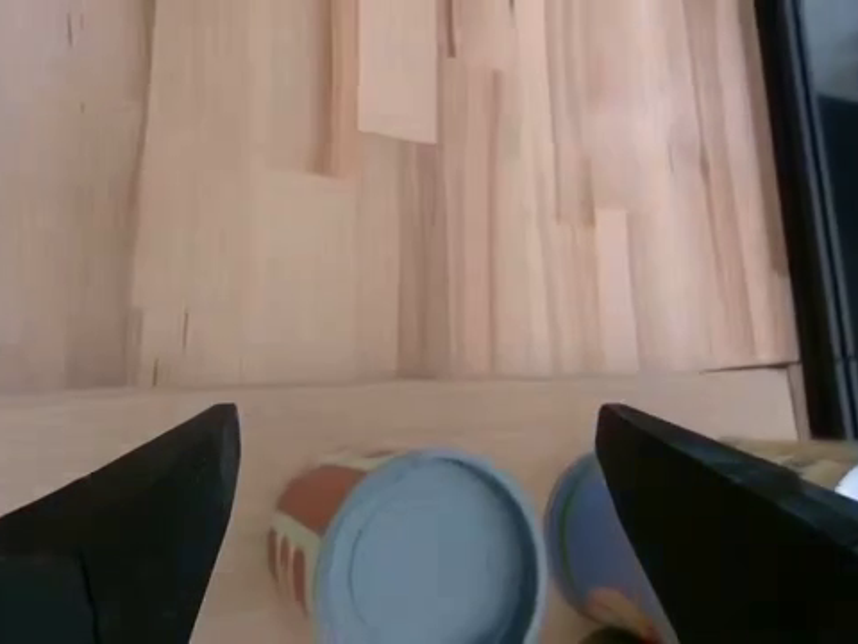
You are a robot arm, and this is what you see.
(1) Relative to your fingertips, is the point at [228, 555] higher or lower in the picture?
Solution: lower
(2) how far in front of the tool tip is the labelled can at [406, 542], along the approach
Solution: 0.026 m
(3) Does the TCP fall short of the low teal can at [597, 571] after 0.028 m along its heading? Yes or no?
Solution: yes
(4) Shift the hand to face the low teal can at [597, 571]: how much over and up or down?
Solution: 0.067 m to the right, 0.091 m down
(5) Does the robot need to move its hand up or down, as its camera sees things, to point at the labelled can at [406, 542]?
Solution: down
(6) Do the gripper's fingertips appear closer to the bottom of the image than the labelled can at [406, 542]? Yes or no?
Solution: no
